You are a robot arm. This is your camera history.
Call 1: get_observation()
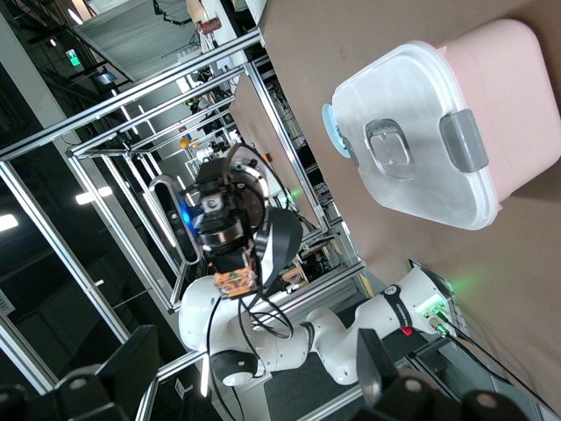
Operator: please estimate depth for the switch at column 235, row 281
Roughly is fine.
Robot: 20 inches
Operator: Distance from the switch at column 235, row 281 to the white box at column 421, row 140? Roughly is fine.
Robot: 12 inches
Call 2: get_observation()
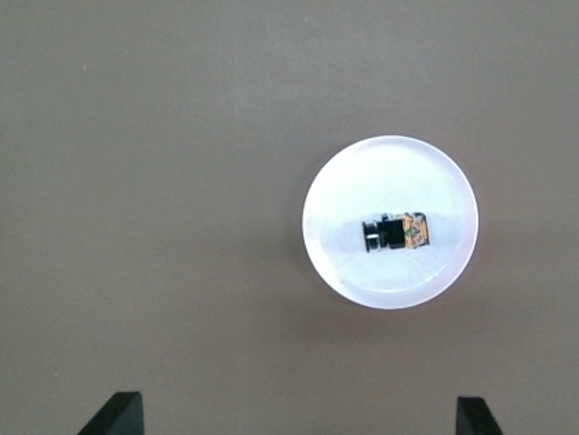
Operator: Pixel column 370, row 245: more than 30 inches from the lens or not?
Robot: no
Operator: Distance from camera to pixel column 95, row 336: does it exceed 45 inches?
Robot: no
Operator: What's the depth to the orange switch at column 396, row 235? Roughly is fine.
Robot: 21 inches
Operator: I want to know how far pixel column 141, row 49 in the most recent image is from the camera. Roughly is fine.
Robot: 23 inches
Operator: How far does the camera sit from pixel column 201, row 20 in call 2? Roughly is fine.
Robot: 22 inches
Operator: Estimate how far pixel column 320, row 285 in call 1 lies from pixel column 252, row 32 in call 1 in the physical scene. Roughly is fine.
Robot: 47 inches
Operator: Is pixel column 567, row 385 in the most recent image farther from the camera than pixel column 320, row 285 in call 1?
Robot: no
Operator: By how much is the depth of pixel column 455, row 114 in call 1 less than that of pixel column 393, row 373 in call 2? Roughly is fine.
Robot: 10 inches
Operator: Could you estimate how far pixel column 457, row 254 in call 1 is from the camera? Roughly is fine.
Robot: 31 inches
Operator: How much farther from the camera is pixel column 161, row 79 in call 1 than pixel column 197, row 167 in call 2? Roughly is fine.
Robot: 35 inches
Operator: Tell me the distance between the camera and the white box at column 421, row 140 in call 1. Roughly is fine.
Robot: 16 inches
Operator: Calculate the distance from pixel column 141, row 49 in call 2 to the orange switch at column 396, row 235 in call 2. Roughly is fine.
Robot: 13 inches
